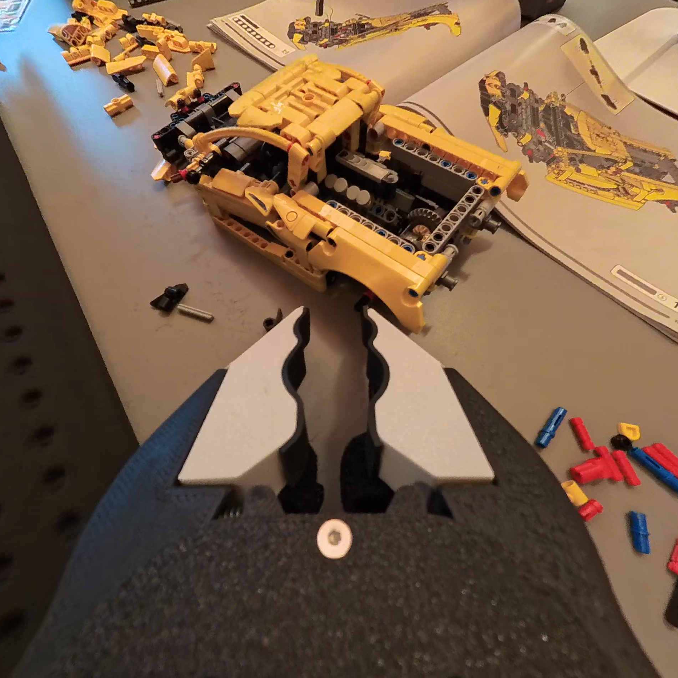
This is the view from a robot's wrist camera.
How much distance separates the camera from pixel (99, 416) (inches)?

Roughly 5.7 inches

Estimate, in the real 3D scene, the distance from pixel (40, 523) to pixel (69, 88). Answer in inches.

Roughly 15.1 inches

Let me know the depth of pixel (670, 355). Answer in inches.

Roughly 6.4 inches

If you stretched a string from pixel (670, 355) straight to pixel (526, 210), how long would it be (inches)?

Roughly 4.8 inches

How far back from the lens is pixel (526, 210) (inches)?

Roughly 8.0 inches

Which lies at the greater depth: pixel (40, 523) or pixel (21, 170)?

Pixel (21, 170)

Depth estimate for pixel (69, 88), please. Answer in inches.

Roughly 11.1 inches

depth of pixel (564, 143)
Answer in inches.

Roughly 8.7 inches

